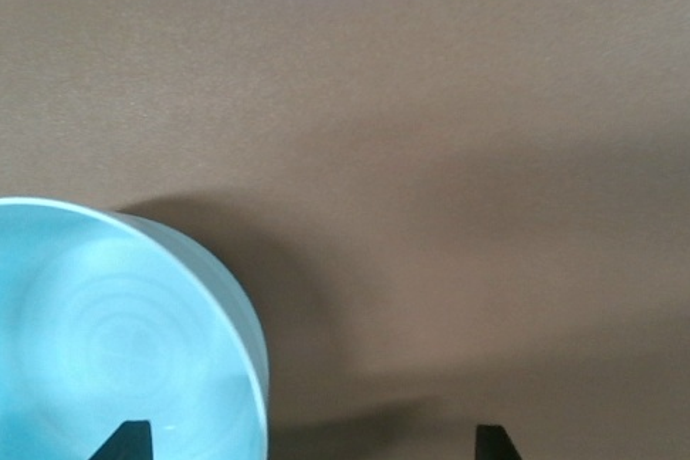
Question: Say the move that gets the fingers lined up with the light blue bowl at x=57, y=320. Tell me briefly.
Answer: Shift 3.6 inches to the left and 1.1 inches up.

Question: How far is the light blue bowl beyond where the jaws currently end, along the gripper axis? Tell me briefly.
Answer: That'd be 1.1 inches.

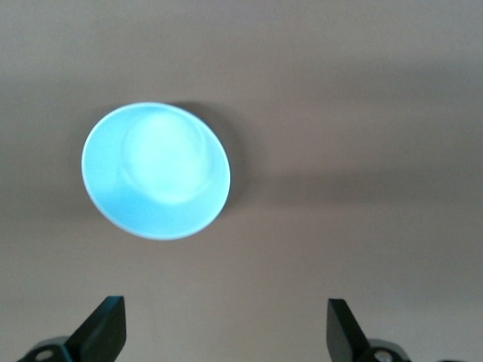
Question: Say the move that gets the fingers lined up with the light blue bowl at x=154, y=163. Tell me briefly.
Answer: Shift 3.1 inches to the left and 2.2 inches up.

Question: How far is the light blue bowl beyond where the jaws currently end, along the gripper axis? Tell me briefly.
Answer: That'd be 6.5 inches.

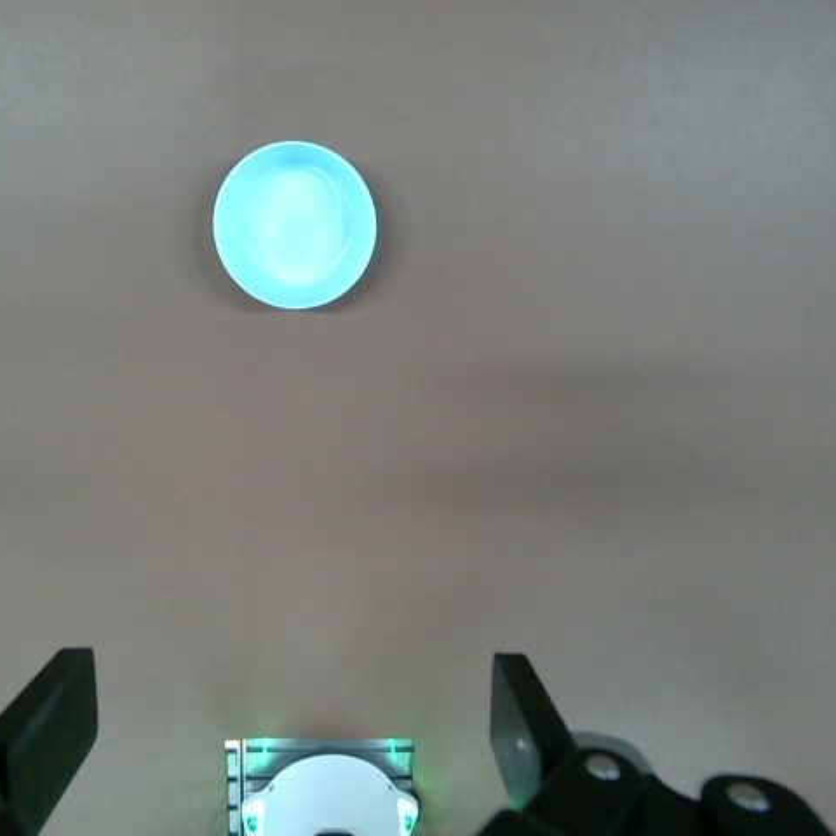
Question: Say the move that gets the fingers lined up with the light blue bowl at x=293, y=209. Tell me briefly.
Answer: Shift 1.1 inches to the left and 7.2 inches up.

Question: How far is the light blue bowl beyond where the jaws currently end, along the gripper axis? Tell me briefly.
Answer: That'd be 15.5 inches.

